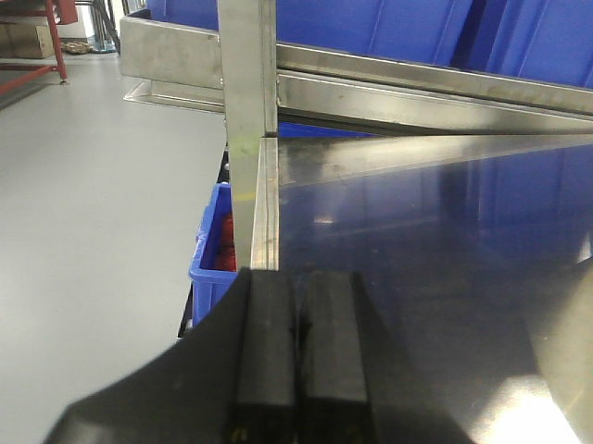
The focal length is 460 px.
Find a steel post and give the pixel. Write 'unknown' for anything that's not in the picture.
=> (248, 111)
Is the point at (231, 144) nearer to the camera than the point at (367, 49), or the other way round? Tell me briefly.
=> The point at (231, 144), by the look of it.
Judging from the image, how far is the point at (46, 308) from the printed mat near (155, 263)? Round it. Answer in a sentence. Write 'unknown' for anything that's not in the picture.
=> unknown
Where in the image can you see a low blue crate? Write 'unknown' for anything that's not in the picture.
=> (211, 254)
